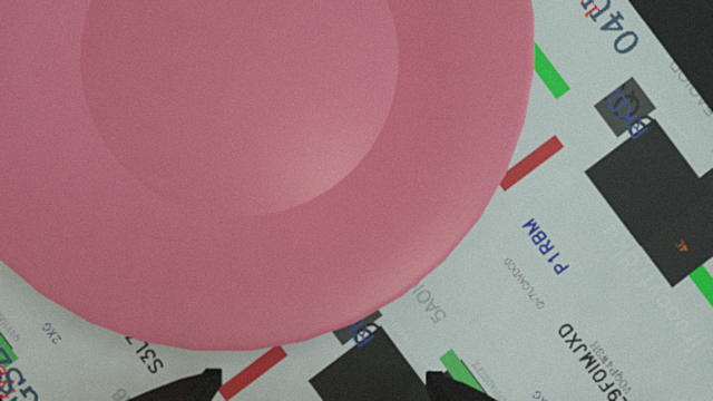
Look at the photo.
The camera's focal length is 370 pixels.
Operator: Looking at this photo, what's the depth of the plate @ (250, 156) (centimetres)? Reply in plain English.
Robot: The estimated depth of the plate @ (250, 156) from the camera is 16.6 centimetres.
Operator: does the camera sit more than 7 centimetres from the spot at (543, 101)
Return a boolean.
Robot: True
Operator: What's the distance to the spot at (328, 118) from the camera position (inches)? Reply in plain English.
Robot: The camera is separated from the spot at (328, 118) by 6.6 inches.
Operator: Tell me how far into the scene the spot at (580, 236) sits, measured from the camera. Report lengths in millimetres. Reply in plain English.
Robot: In this image, the depth of the spot at (580, 236) is roughly 172 millimetres.
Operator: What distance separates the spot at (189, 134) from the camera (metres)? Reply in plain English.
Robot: Measured from the camera, the spot at (189, 134) is 0.166 metres away.
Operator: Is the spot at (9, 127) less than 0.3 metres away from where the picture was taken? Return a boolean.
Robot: True
